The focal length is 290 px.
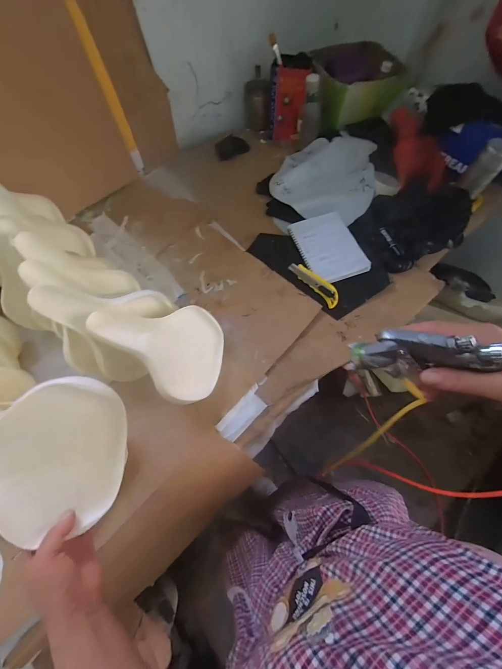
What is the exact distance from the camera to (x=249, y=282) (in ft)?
2.317

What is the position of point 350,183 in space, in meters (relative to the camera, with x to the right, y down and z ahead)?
(0.278, -0.422, 0.795)

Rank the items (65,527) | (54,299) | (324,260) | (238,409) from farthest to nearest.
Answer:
(324,260), (238,409), (54,299), (65,527)

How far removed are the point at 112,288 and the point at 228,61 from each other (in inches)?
32.22

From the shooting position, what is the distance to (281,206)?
0.799 metres

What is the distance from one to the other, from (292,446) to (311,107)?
1.221 m

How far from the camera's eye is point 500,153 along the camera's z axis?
2.192 feet

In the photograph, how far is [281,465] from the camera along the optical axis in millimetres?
1222

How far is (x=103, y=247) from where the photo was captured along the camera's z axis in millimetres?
765

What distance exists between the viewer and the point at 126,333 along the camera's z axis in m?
0.518

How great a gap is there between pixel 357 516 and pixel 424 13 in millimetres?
1331

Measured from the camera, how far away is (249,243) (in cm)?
76.6

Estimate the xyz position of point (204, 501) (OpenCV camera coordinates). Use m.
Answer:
(-0.101, 0.367, 0.625)

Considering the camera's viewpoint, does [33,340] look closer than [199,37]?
Yes

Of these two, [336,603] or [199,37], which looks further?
[199,37]

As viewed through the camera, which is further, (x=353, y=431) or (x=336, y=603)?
(x=353, y=431)

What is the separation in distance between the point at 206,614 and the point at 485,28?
2.012m

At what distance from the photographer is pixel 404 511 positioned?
0.481m

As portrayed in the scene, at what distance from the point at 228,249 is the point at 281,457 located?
917mm

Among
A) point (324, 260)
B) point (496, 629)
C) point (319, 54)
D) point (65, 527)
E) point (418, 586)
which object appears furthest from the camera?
point (319, 54)

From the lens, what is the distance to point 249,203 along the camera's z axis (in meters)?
0.816

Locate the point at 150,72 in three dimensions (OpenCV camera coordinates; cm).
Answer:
(-25.7, -67.4, 73.2)

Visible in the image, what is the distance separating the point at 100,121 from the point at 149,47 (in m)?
0.208
